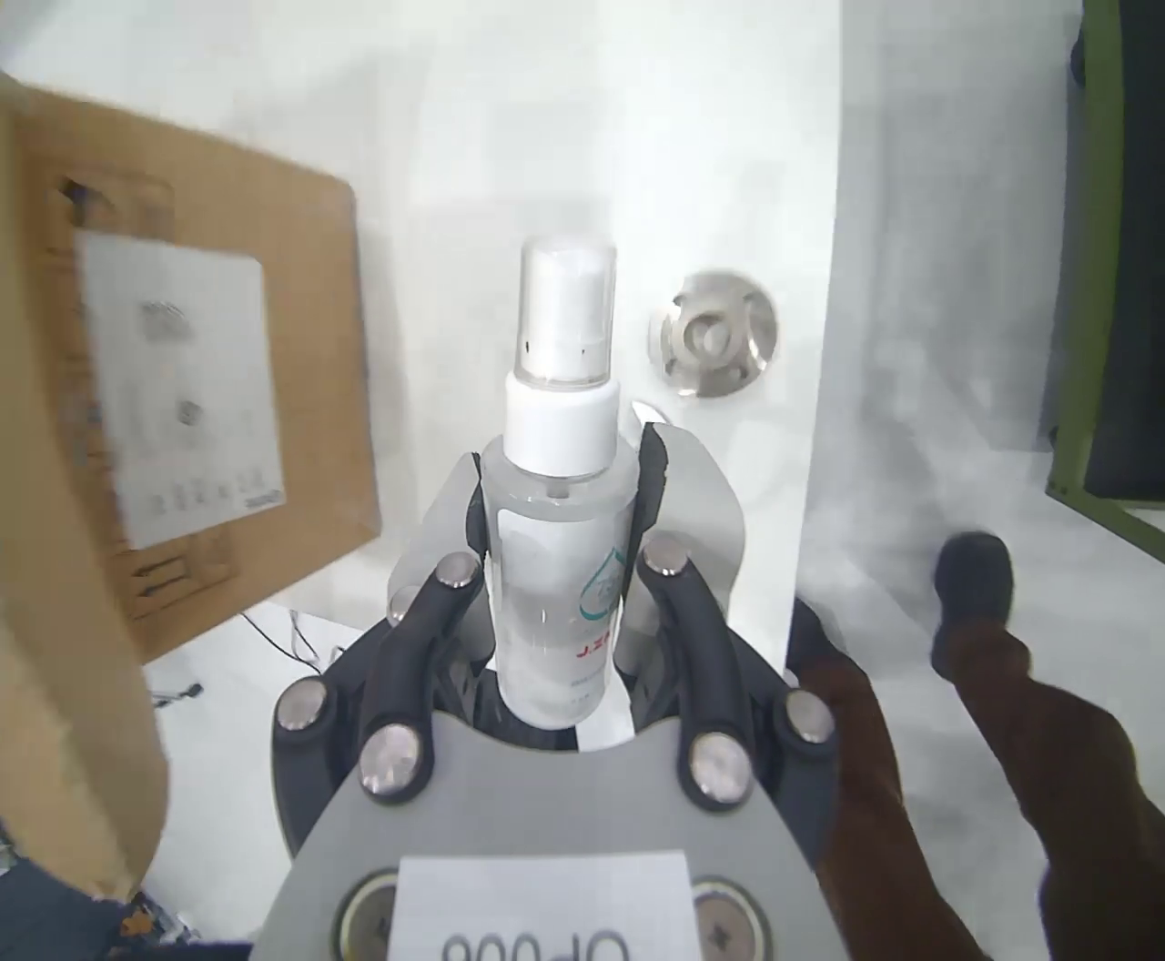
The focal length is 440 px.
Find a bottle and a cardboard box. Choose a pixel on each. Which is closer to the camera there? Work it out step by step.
Bottle: at (560, 479), depth ≈ 9.2 cm
Cardboard box: at (237, 191), depth ≈ 18.7 cm
Comparison: 9.2 < 18.7
Closer: bottle
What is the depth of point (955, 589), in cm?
65.2
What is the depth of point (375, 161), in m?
0.245
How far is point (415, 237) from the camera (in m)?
0.247
